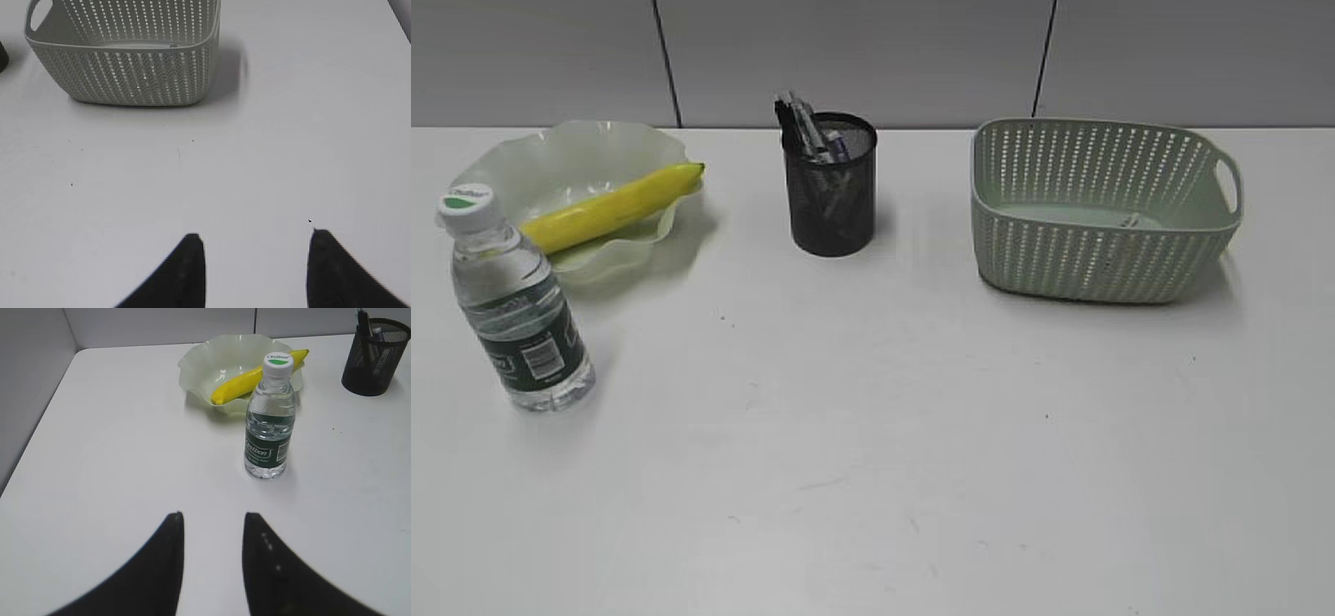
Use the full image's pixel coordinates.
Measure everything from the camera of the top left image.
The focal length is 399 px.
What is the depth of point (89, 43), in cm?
54.5
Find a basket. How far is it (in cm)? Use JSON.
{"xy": [123, 49], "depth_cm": 40.1}
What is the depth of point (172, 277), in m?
0.09
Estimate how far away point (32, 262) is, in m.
0.36
